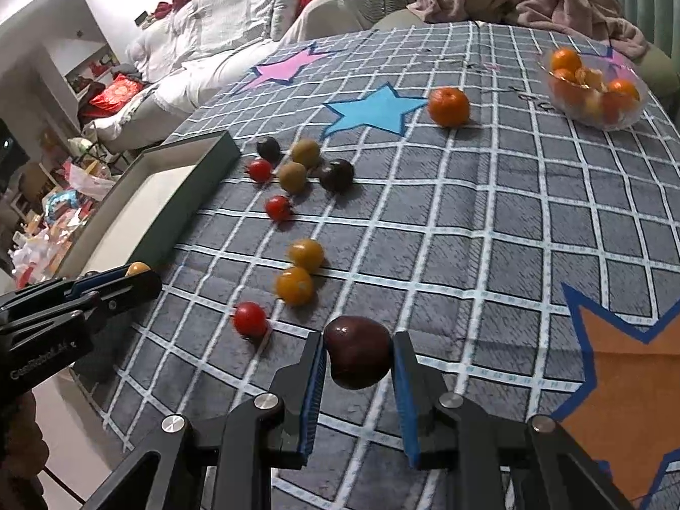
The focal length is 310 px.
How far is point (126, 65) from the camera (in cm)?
184.9
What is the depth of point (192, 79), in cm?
125.0
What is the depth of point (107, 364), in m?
0.197
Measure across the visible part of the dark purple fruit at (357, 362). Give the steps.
Actual size ~ 2.8 cm
Edges: (356, 316), (359, 389)
Apparent size = sqrt((359 - 356)**2 + (389 - 316)**2) = 73 px
